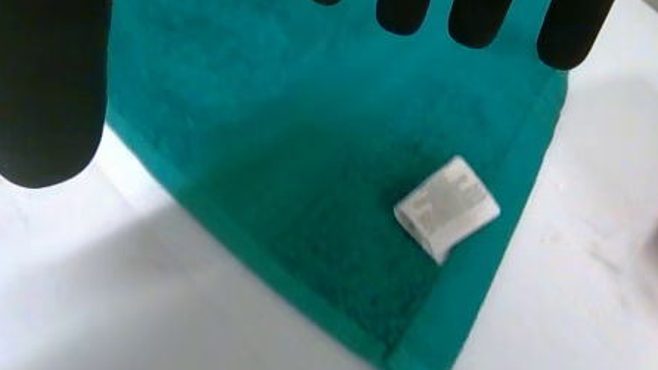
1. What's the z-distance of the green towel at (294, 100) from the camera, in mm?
Approx. 223 mm
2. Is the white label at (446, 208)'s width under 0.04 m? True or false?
True
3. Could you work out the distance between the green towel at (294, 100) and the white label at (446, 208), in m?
Approx. 0.070 m
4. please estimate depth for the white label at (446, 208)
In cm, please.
Approx. 21.1 cm
